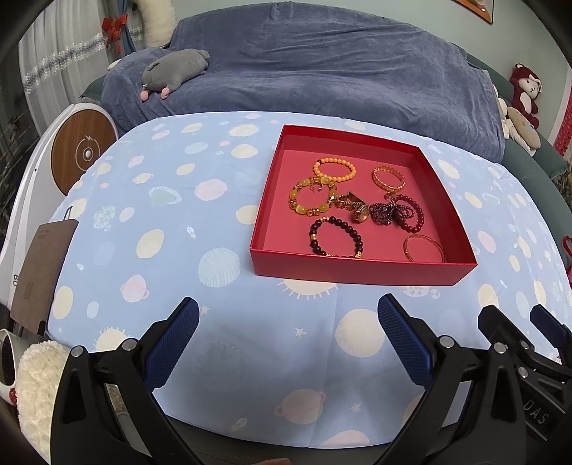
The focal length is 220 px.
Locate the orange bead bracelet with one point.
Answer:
[335,169]

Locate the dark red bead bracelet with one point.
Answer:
(411, 211)

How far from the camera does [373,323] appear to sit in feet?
0.616

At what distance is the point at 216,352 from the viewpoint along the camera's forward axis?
168 mm

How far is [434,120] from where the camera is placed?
29.42 inches

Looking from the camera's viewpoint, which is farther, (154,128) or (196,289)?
(154,128)

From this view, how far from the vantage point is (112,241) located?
0.771ft

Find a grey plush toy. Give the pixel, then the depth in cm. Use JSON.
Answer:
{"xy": [175, 70], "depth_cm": 77.0}

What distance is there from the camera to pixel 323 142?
1.120 ft

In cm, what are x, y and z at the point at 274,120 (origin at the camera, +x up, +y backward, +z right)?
(25.1, -44.7, -2.7)

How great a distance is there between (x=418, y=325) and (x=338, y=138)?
32.7cm

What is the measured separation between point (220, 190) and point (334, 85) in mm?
824

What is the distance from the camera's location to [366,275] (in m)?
0.198

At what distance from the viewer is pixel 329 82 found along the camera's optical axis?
818mm

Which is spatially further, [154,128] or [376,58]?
[376,58]

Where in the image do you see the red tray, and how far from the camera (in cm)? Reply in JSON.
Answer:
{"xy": [361, 274], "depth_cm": 19.7}

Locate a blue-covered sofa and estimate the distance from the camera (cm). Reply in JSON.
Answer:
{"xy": [322, 72], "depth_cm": 91.9}

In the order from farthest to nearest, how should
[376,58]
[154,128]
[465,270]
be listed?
[376,58], [154,128], [465,270]

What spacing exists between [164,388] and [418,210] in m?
0.373

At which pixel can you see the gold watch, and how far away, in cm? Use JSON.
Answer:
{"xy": [355, 207], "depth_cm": 26.9}

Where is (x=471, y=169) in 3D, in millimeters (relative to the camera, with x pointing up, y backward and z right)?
(156, -384, 455)

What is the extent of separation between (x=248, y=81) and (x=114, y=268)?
0.967 m

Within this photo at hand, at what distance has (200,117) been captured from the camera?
1.548ft
